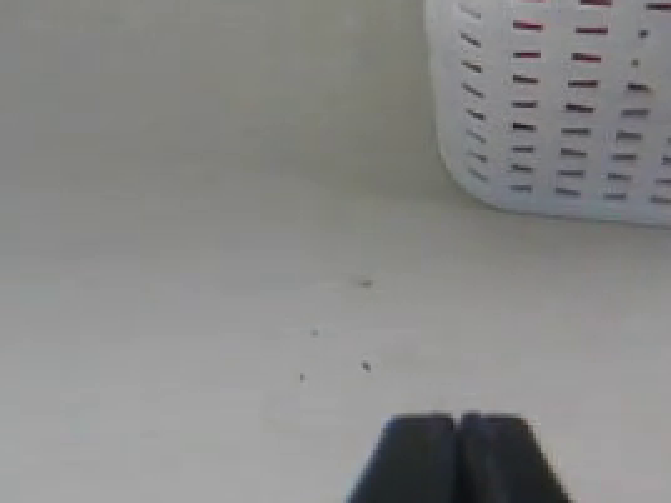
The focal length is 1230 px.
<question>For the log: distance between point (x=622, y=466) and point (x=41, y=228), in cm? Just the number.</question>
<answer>11.4</answer>
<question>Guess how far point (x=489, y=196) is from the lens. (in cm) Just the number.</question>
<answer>23.0</answer>
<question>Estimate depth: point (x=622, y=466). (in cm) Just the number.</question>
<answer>21.1</answer>
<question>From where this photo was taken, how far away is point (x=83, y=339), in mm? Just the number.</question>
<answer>226</answer>
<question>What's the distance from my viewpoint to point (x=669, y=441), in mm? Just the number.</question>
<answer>212</answer>
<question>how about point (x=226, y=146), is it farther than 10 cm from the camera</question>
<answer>Yes</answer>
